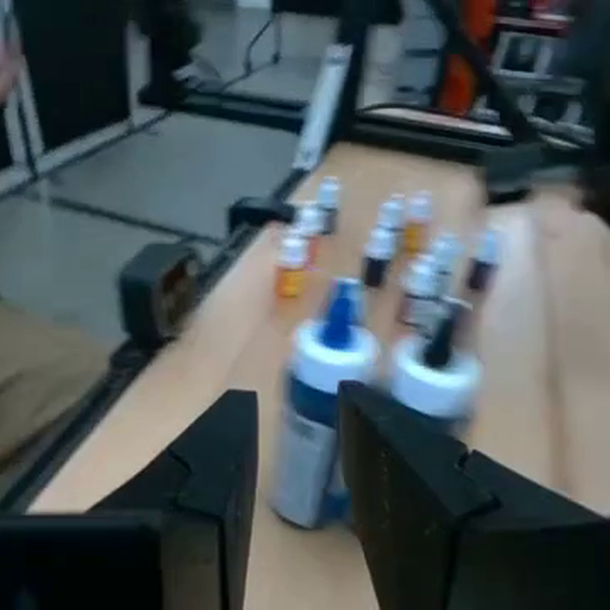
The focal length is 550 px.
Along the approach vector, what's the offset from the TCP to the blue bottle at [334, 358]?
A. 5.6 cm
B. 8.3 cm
B.
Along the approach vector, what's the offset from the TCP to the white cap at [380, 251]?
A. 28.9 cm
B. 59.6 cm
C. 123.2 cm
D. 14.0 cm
A.
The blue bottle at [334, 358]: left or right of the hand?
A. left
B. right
B.
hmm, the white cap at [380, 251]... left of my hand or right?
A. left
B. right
B.
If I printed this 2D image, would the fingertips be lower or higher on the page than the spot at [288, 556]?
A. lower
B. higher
B.
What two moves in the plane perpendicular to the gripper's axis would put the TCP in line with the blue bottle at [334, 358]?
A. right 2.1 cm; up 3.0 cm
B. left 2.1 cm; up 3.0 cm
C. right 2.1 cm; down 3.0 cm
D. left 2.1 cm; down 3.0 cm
C.
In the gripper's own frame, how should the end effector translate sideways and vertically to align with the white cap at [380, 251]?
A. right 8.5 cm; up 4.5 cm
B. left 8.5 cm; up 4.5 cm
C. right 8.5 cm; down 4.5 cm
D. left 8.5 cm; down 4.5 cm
C.
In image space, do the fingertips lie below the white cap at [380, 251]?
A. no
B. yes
B.
